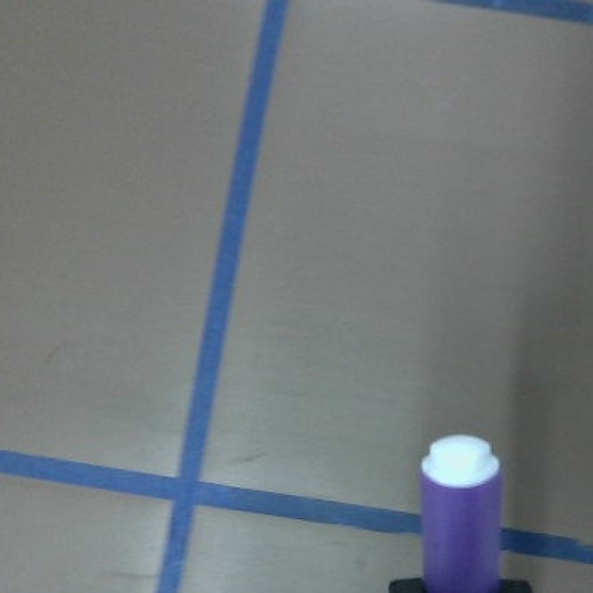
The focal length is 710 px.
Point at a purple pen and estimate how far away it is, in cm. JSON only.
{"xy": [458, 481], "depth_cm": 13.4}
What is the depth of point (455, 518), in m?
0.137
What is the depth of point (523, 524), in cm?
31.6
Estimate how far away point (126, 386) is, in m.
0.319
